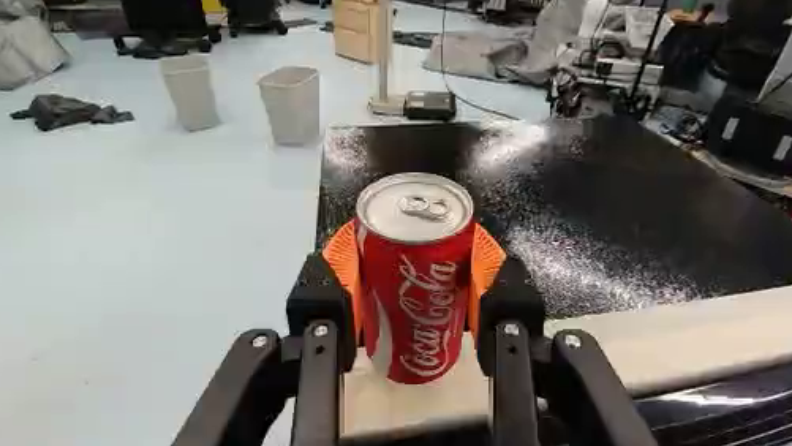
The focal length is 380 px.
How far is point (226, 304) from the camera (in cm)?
120.7
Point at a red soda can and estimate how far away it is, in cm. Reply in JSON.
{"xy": [418, 302], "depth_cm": 18.5}
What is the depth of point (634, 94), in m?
2.169
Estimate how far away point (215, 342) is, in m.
1.090
